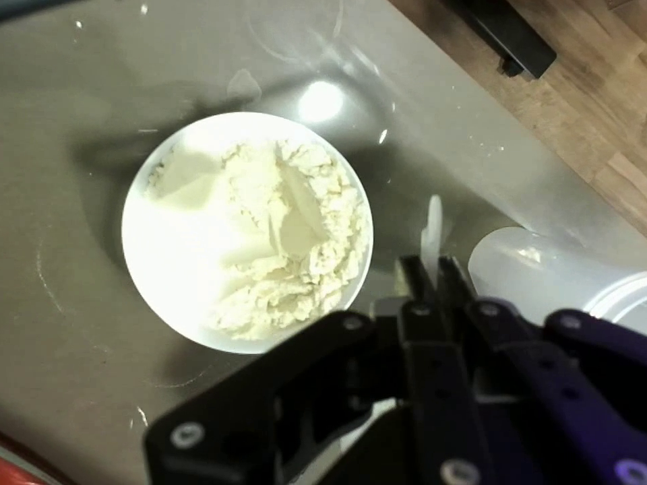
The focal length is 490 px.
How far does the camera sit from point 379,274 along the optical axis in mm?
414

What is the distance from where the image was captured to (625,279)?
243 millimetres

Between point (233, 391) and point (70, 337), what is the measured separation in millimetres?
366

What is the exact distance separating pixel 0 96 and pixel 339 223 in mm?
263

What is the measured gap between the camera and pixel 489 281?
367 millimetres

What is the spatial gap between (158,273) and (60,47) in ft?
0.595

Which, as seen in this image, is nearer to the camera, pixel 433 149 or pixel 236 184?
pixel 236 184

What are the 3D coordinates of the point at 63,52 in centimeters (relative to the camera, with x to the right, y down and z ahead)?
(-18.6, -13.7, 36.2)

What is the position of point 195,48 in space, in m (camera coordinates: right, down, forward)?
(-0.093, -0.143, 0.367)

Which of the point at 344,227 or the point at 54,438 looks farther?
the point at 54,438

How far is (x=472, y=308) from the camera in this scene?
130 millimetres

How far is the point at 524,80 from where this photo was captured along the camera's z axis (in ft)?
4.279

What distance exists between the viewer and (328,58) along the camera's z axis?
1.228 feet

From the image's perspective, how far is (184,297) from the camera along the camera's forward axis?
1.093 feet

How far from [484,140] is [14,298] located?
394 millimetres

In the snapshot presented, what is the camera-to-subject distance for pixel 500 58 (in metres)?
1.286

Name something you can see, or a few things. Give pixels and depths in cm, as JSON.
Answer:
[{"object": "powder", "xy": [304, 290], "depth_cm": 33.8}]
